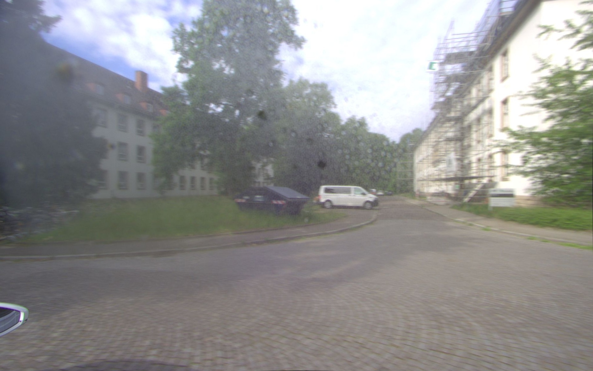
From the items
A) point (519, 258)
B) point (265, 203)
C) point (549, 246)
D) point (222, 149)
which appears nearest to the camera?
point (519, 258)

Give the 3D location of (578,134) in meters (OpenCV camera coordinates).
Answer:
(10.53, -2.05, 11.35)

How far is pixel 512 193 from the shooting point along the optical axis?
1728 cm

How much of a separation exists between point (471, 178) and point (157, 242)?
26.5 metres

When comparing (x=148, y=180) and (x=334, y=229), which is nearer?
(x=334, y=229)

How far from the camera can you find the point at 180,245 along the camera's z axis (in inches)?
359

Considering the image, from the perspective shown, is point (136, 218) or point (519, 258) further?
point (136, 218)

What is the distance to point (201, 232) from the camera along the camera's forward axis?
1072 centimetres

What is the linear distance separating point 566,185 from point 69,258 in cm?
1911

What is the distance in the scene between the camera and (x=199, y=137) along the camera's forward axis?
35.4 meters

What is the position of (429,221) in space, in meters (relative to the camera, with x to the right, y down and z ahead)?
(6.81, 1.51, 15.57)

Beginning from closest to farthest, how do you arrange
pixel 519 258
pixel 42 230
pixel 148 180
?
pixel 519 258 → pixel 42 230 → pixel 148 180

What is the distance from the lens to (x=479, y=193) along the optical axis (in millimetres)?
27711

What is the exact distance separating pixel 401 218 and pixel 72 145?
2149 centimetres

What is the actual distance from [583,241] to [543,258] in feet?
12.3

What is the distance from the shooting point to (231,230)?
1113 cm

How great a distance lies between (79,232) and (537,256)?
43.3ft

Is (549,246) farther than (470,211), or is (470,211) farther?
(470,211)

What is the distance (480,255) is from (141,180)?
43.7 m

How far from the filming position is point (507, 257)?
686cm

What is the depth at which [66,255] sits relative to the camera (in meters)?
7.92

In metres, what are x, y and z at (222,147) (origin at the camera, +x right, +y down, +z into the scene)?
(-7.09, -4.00, 28.94)

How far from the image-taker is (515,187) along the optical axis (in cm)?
2033
